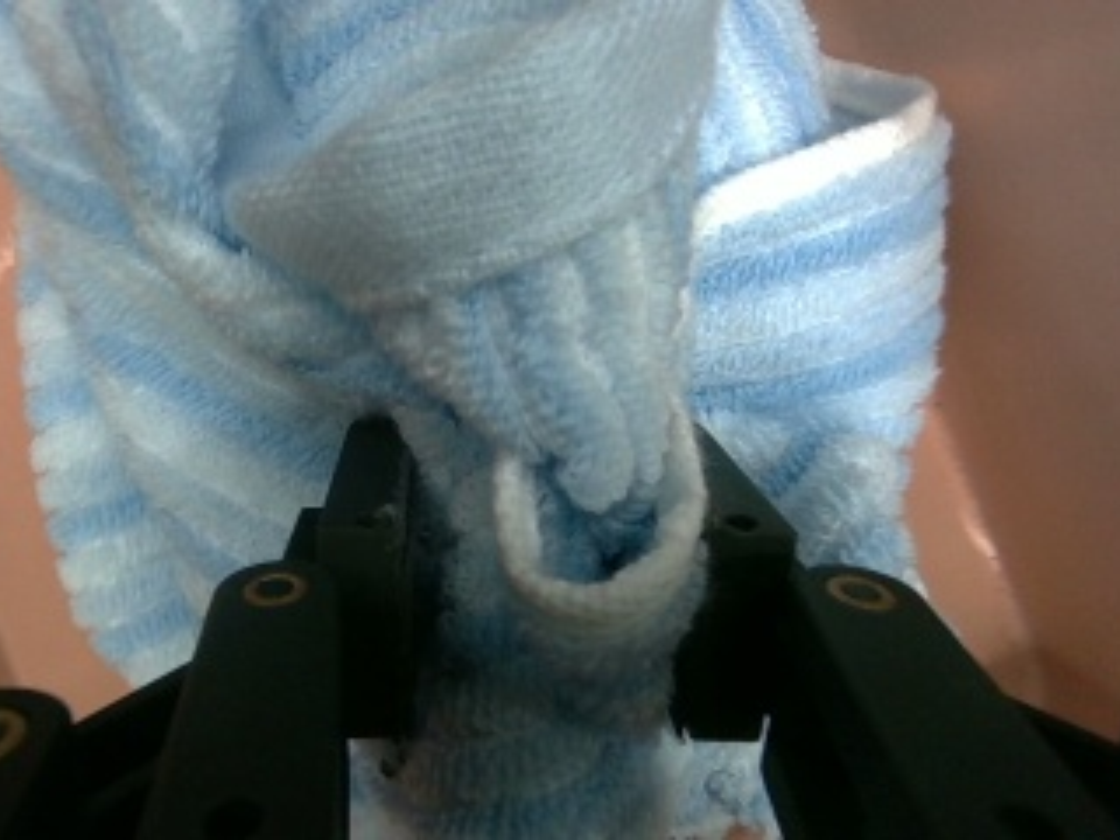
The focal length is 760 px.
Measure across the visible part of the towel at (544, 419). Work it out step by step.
Actual size ≈ 13.4 cm
Edges: (33, 419), (915, 419)
Apparent size = 915 - 33 = 882 px
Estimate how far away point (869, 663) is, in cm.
6.1
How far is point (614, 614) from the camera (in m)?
0.07
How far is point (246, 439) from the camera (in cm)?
9.9
